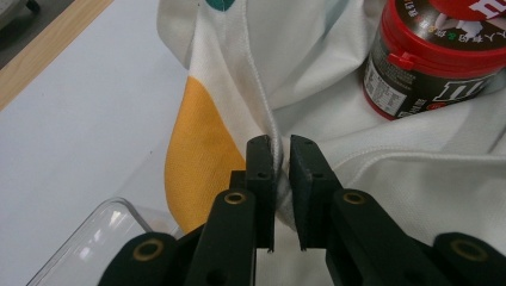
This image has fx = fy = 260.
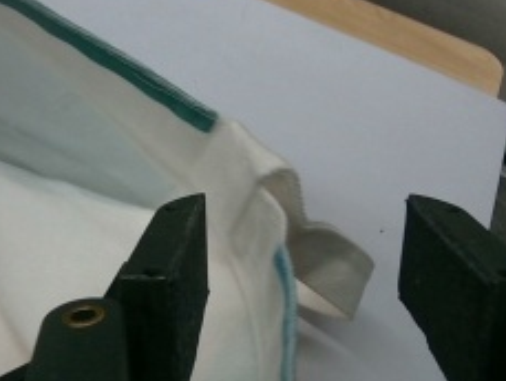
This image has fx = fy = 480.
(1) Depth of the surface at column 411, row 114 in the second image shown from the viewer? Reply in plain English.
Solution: The camera is 0.314 m from the surface at column 411, row 114 in the second image shown.
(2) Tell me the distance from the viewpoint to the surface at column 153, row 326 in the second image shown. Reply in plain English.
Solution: Depth: 0.072 m.
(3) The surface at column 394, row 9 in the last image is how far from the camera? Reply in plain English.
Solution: I'd say 1.559 m.
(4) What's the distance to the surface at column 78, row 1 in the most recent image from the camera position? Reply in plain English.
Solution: Roughly 0.339 m.
